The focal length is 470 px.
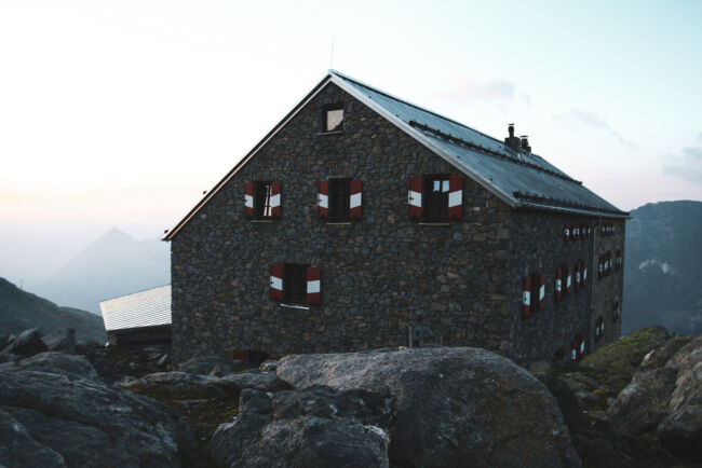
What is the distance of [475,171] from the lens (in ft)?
34.4

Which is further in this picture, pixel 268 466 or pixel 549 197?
pixel 549 197

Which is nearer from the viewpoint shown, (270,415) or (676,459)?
(270,415)

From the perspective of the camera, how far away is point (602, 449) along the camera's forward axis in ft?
15.3

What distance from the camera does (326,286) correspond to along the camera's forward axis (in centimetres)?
1266

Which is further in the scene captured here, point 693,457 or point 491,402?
point 693,457

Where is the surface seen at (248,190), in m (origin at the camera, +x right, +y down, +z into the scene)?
(-3.04, -1.30, 13.98)

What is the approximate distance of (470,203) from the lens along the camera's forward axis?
35.2 feet

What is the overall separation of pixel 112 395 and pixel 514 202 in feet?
28.1

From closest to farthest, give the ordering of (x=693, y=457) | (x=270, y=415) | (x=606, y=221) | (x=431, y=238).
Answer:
(x=270, y=415), (x=693, y=457), (x=431, y=238), (x=606, y=221)

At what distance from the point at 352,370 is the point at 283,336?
898 cm

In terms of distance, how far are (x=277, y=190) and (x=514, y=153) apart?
12.5m

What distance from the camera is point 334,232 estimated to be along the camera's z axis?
1255 centimetres

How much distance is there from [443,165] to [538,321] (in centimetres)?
486

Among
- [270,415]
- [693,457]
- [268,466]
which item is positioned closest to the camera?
[268,466]

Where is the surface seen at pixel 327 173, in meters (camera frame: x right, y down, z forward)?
(-0.63, -1.65, 12.66)

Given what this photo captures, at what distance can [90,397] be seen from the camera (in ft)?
11.4

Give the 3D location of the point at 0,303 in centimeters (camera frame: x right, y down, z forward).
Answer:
(-3050, 606, 4081)

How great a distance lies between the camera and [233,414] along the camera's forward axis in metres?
4.43

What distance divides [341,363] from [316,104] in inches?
370

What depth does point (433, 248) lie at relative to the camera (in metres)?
11.2

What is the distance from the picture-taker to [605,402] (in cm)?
814

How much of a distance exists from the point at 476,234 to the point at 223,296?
26.4 ft
